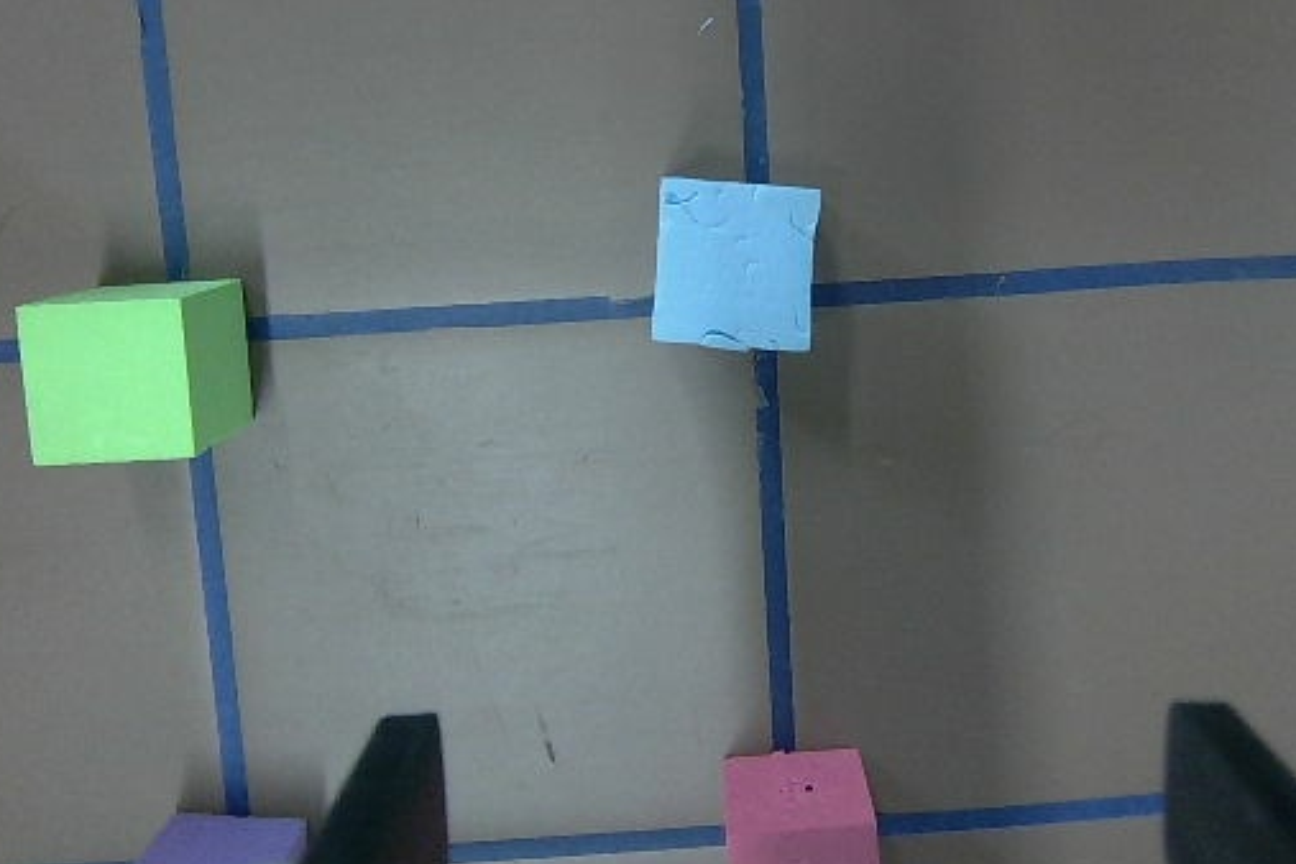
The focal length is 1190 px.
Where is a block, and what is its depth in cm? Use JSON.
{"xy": [734, 241], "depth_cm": 43.3}
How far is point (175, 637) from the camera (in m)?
0.508
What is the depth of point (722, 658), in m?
0.515
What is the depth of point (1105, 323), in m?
0.500
